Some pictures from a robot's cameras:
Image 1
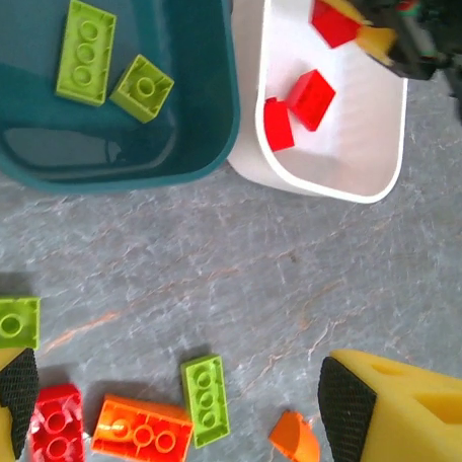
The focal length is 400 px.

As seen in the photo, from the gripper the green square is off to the left.
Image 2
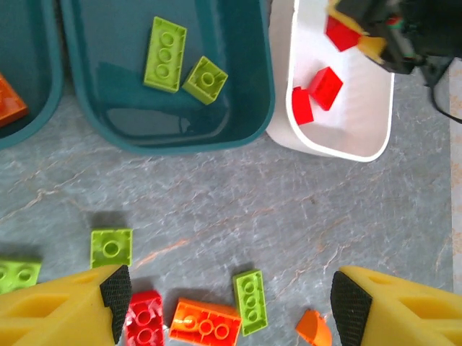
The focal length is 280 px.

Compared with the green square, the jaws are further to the right in the image.
